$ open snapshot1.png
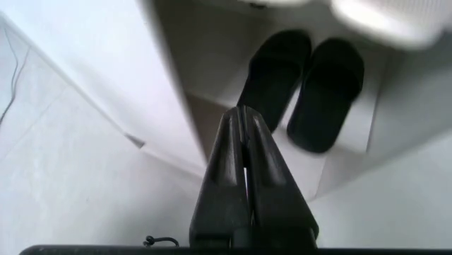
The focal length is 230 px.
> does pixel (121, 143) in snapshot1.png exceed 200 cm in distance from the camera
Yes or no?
no
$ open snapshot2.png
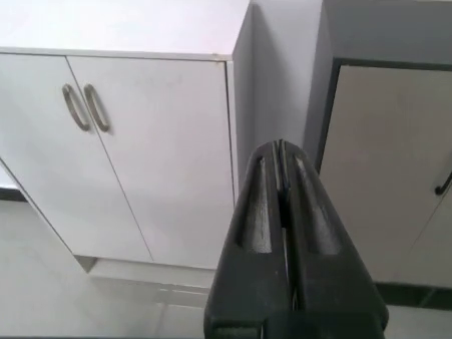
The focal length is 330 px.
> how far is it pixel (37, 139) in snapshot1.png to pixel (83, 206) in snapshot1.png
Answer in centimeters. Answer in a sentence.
Between pixel (37, 139) in snapshot1.png and pixel (83, 206) in snapshot1.png, the distance is 34.8 cm.
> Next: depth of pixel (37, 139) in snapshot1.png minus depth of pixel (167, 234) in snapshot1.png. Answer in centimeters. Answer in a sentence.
Pixel (37, 139) in snapshot1.png is more remote from the camera than pixel (167, 234) in snapshot1.png by 18.4 cm.
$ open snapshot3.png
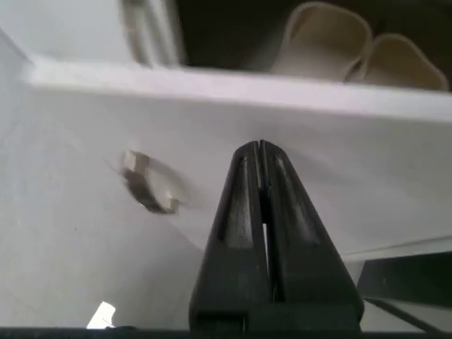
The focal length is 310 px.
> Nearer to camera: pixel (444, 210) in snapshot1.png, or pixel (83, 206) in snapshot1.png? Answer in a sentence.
Of pixel (444, 210) in snapshot1.png and pixel (83, 206) in snapshot1.png, the one in front from the camera's view is pixel (444, 210) in snapshot1.png.
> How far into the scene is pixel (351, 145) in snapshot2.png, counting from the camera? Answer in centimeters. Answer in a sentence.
The distance from the camera to pixel (351, 145) in snapshot2.png is 64.3 cm.
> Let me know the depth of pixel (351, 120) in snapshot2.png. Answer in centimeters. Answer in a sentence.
Pixel (351, 120) in snapshot2.png is at a depth of 59.5 cm.
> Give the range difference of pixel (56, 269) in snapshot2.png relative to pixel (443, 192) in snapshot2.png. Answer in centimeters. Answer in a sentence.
The additional distance from the camera to pixel (56, 269) in snapshot2.png, beyond pixel (443, 192) in snapshot2.png, is 44.0 cm.
